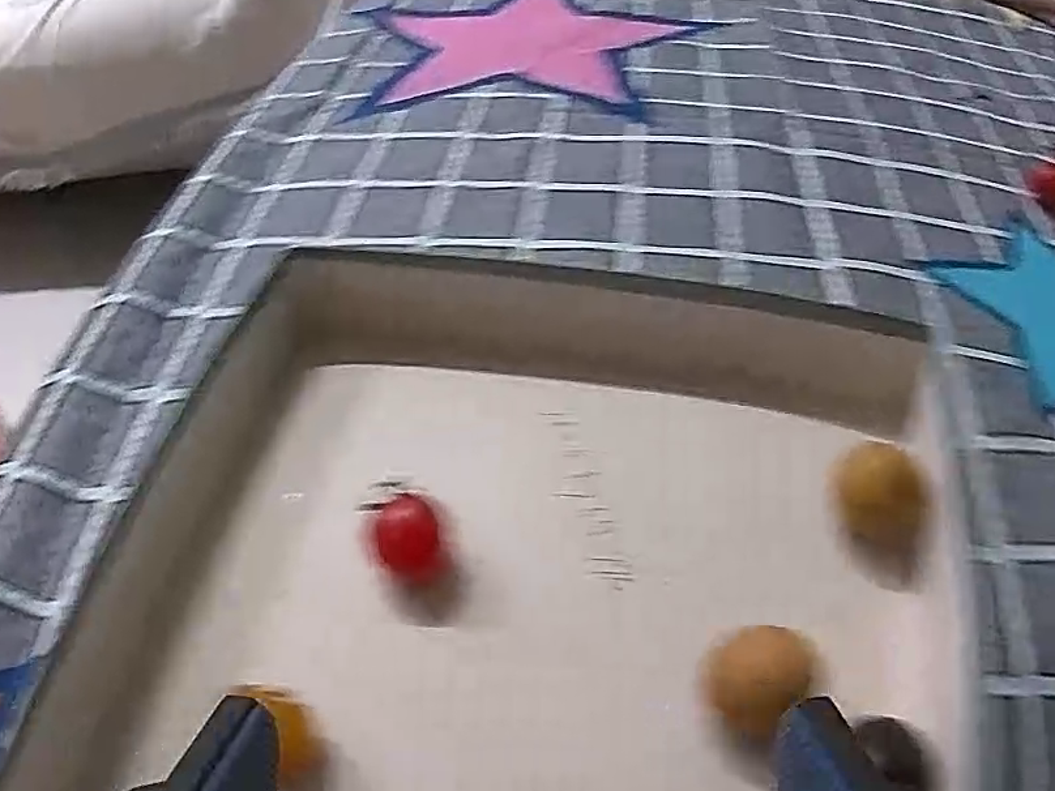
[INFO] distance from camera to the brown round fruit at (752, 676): 16.6 centimetres
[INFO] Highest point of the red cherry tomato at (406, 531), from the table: 2.1 centimetres
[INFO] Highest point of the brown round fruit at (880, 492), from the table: 2.5 centimetres
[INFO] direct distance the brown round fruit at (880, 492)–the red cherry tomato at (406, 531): 12.2 centimetres
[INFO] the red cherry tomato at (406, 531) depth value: 19.6 centimetres
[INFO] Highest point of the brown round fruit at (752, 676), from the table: 2.6 centimetres
